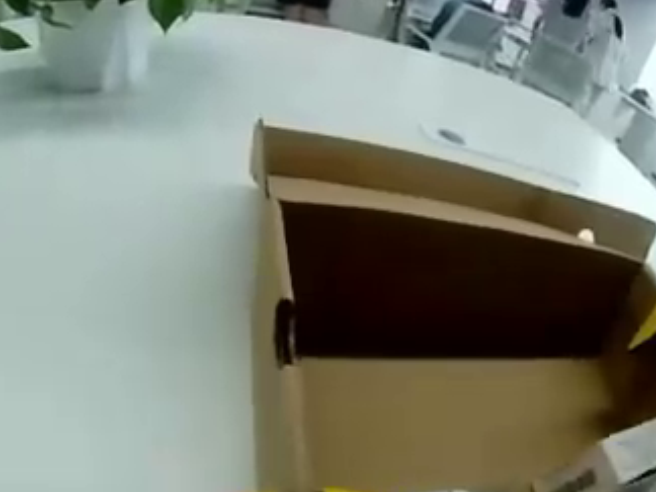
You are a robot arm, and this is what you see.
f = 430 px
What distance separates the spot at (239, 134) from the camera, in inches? 17.0
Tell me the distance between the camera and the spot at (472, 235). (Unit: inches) 8.7
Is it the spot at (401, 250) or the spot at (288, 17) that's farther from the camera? spot at (288, 17)
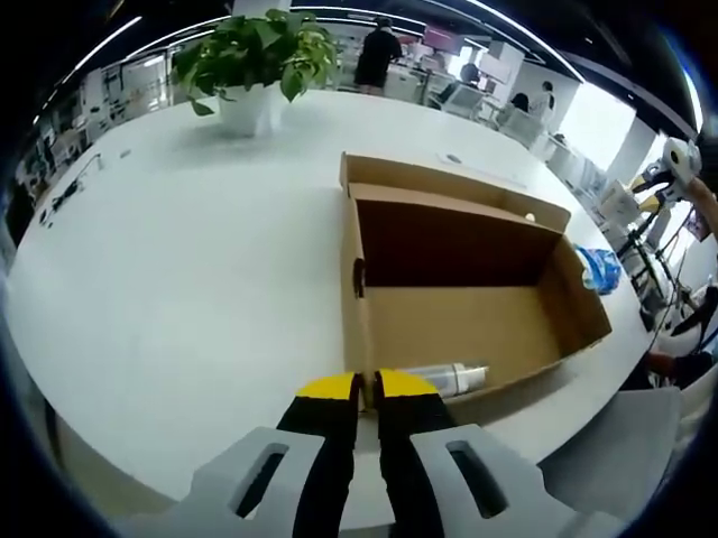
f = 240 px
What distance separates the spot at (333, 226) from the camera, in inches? 11.3
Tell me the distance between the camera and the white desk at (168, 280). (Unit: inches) 7.7
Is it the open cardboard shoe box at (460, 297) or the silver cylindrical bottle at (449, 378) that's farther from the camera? open cardboard shoe box
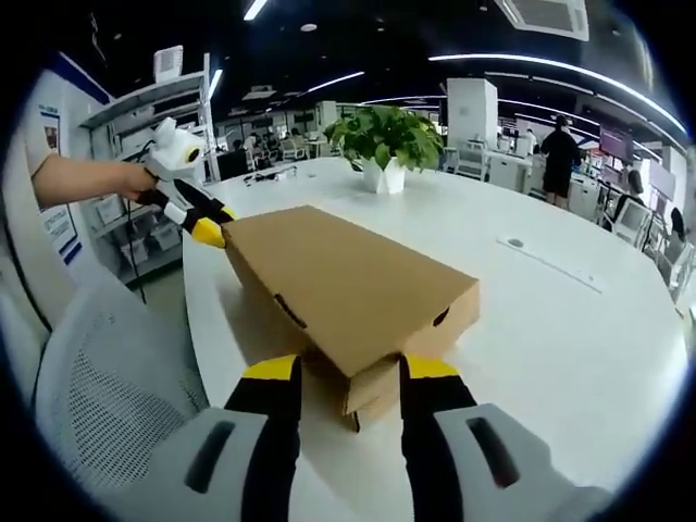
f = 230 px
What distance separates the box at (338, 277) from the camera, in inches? 6.3
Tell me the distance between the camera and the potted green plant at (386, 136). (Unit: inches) 23.5
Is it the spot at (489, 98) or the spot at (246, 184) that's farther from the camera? spot at (489, 98)
